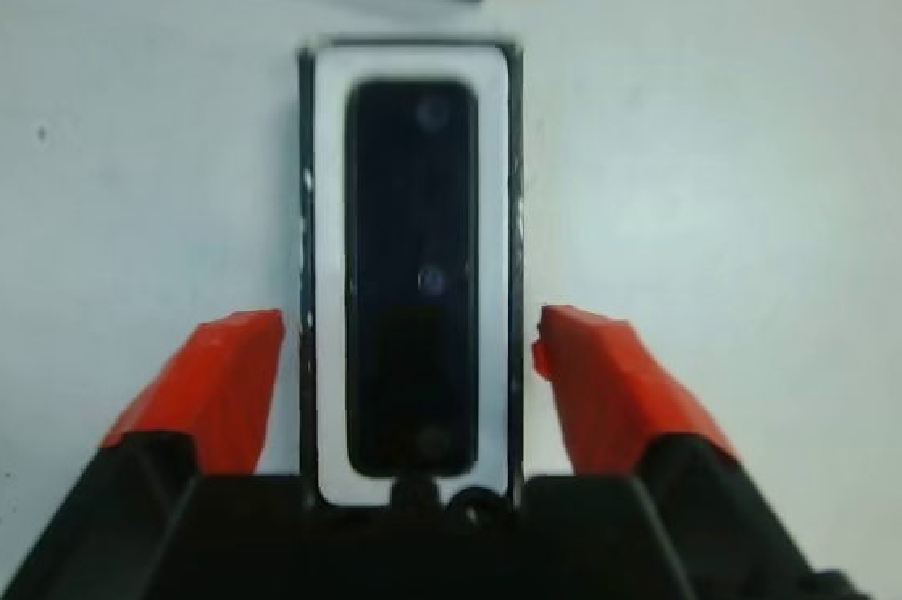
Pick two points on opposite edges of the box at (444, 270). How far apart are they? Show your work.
Real size ≈ 4.8 cm
Edges: (306, 272), (520, 270)
Size in the image = √((520 − 306)² + (272 − 270)²) = 214 px
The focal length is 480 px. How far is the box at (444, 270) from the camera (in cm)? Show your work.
Depth = focal length × real size ÷ size in the image = 480 × 4.8 ÷ 214 = 10.8 cm
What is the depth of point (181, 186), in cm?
12.8
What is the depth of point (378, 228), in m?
0.108
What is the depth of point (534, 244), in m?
0.130
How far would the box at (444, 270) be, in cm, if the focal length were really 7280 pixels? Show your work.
Depth = focal length × real size ÷ size in the image = 7280 × 4.8 ÷ 214 = 163.3 cm
